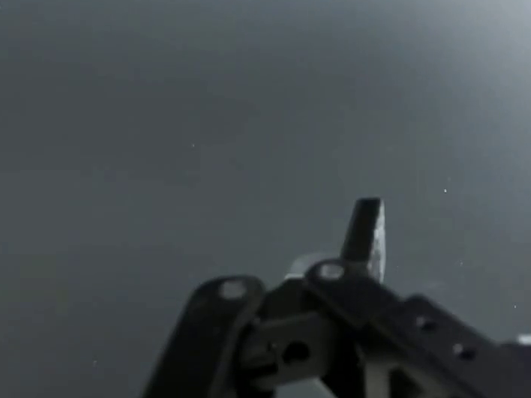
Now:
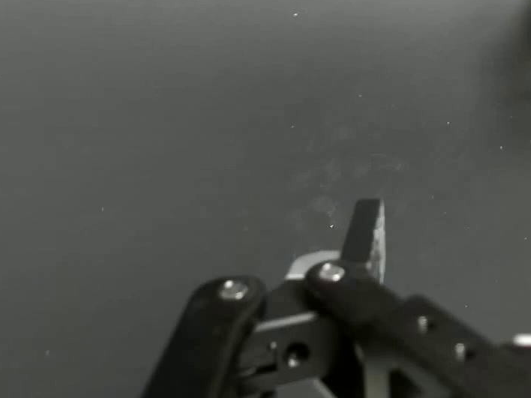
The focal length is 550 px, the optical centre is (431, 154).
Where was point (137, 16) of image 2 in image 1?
[333, 145]
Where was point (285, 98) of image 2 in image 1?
[408, 243]
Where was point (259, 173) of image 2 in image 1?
hidden
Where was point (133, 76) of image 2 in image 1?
[304, 184]
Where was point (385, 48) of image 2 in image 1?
[502, 237]
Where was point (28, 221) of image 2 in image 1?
[152, 256]
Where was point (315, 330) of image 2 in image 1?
on the gripper
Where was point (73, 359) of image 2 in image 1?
[118, 376]
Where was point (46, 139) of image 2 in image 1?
[207, 202]
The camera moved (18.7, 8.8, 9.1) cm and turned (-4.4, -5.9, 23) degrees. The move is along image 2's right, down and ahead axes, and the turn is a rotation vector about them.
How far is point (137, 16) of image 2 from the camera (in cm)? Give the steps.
Same point in image 1: (333, 145)
Lens distortion: small
With the camera's turn undone = (333, 145) rotated by (4.4, 5.9, -23) degrees = (385, 132)
Disparity in x = 385 - 137 = 248 px
Pixels from centre = 385 - 431 = -46 px
Depth = (focal length · move right - pixels from centre · move ahead) / disparity = (550 · 18.7 - (-46) · 9.1) / 248 = (10285 - (-418.6)) / 248 = 10703.6 / 248 = 43.2 cm
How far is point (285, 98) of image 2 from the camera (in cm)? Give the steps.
Same point in image 1: (408, 243)
Lens distortion: small
With the camera's turn undone = (408, 243) rotated by (4.4, 5.9, -23) degrees = (491, 192)
Disparity in x = 491 - 285 = 206 px
Pixels from centre = 491 - 431 = 60 px
Depth = (focal length · move right - pixels from centre · move ahead) / disparity = (550 · 18.7 - 60 · 9.1) / 206 = (10285 - 546) / 206 = 9739 / 206 = 47.3 cm
